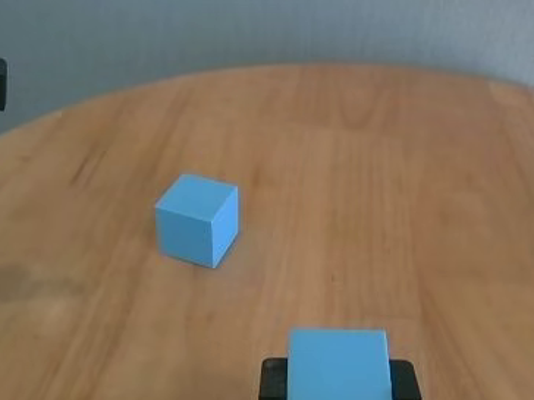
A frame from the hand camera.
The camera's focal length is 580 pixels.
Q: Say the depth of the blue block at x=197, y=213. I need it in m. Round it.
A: around 0.27 m
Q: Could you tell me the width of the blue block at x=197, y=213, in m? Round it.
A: around 0.04 m
